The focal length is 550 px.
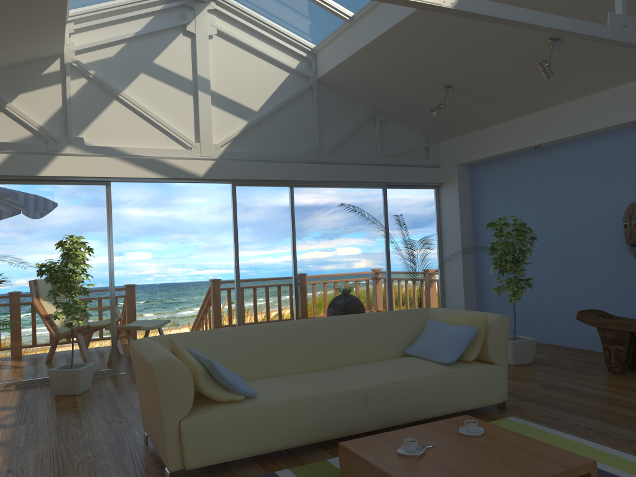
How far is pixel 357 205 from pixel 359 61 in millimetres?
1752

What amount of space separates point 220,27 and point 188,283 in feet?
24.1

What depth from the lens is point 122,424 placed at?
3.85 metres

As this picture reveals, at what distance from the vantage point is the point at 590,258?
223 inches

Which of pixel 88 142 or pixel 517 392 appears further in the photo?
pixel 88 142

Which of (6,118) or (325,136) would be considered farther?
(325,136)

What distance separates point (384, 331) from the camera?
410cm

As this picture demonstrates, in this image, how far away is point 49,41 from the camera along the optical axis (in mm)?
5097

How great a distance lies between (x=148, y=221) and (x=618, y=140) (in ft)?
31.4

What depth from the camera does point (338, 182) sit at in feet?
22.2

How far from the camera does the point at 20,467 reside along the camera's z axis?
311 cm

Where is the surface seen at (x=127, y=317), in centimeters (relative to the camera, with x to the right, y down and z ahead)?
(-262, 109, 755)

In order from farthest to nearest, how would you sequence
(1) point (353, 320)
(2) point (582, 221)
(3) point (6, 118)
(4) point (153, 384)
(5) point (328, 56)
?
(5) point (328, 56), (2) point (582, 221), (3) point (6, 118), (1) point (353, 320), (4) point (153, 384)

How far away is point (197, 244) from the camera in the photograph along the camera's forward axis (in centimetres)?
1251

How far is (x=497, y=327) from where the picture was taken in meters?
3.75

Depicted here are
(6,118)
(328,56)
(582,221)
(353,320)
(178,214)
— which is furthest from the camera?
(178,214)

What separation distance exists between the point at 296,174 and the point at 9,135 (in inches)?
117

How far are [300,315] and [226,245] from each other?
6.51 m

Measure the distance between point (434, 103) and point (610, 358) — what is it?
334cm

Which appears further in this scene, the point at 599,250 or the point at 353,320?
the point at 599,250

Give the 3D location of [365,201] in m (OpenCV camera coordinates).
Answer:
(0.60, -0.47, 6.96)

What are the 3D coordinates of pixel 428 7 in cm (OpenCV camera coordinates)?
(50, -106, 251)

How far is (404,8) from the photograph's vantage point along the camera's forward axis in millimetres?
5047
